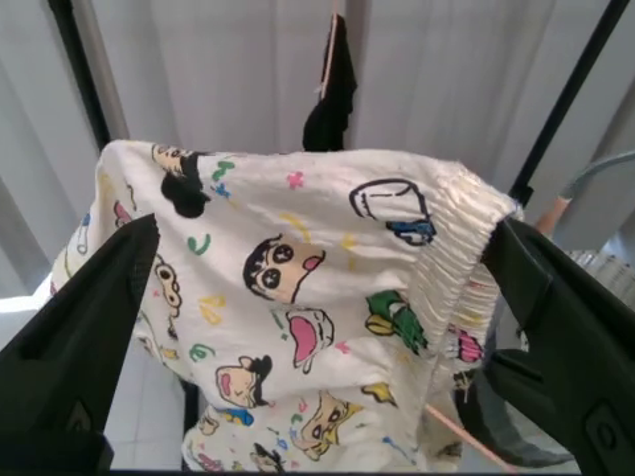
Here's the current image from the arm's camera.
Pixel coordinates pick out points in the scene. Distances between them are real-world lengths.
line length pixel <152, 388> to pixel <544, 25>	142 centimeters
pixel <37, 45> depth from viewpoint	92 centimeters
pixel <543, 97> ↔ pixel <248, 142> distance	82 centimeters
more distant: pixel <544, 25> or pixel <543, 97>	pixel <543, 97>
lens-to-pixel <248, 142> distance	121 centimeters
pixel <316, 48> camera range	102 centimeters
pixel <152, 388> camera range	125 centimeters
